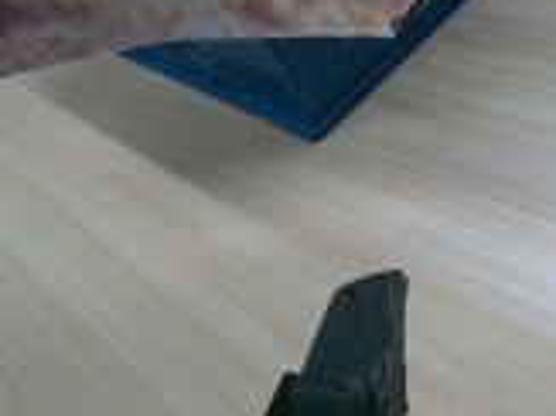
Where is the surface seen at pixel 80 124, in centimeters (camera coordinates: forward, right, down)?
(42.9, -10.0, -4.2)

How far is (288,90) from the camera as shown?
0.313 metres

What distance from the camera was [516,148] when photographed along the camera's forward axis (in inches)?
9.73

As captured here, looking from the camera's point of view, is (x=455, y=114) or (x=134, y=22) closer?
(x=134, y=22)

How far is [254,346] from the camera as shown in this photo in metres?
0.249

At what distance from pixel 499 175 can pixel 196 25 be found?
0.104 metres

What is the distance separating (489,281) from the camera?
0.705 ft

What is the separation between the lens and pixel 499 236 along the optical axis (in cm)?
22.4

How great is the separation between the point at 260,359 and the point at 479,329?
7.4 centimetres

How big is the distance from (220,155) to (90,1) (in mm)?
120

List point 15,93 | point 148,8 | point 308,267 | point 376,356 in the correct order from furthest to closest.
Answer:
point 15,93
point 308,267
point 148,8
point 376,356

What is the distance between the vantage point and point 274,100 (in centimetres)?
33.3

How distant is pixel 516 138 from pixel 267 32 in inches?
3.71

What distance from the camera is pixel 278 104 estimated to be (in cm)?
33.2

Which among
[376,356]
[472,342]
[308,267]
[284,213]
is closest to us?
[376,356]

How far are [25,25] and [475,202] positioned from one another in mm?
142

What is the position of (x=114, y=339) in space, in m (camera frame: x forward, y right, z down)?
(0.288, -0.058, 0.049)

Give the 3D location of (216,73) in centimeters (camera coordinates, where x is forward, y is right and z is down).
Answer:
(36.9, -2.6, -6.2)

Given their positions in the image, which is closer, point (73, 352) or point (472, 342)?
point (472, 342)

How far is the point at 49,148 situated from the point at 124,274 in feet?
0.452

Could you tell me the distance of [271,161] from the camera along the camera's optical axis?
1.038 ft

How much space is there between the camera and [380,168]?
0.910 feet

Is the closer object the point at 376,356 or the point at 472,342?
the point at 376,356
